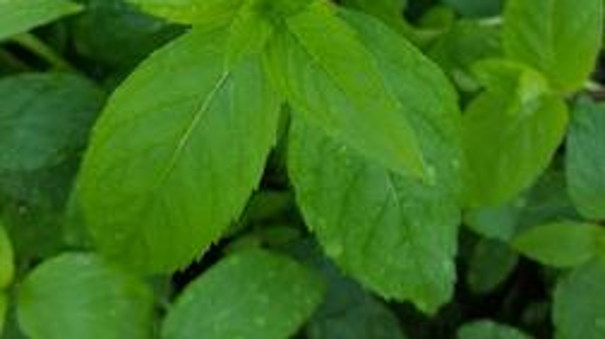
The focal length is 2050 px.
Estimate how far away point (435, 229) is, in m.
0.459
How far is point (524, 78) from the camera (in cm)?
48.6
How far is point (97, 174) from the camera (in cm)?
44.1
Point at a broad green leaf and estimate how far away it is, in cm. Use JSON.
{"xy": [382, 198], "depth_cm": 45.4}
